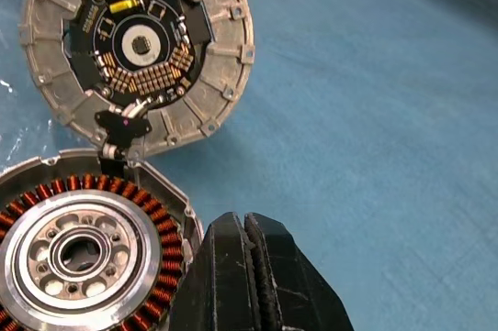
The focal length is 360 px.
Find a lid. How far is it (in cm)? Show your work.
Location: (141, 57)
Edge pixels: (28, 64), (251, 64)
Size in the image = 251 − 28 = 223 px
Physical size ≈ 9.2 cm
Depth = focal length × physical size ÷ size in the image = 360 × 9.2 ÷ 223 = 14.9 cm
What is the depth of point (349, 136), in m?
0.236
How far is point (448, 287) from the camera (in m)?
0.182
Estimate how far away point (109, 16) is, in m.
0.147
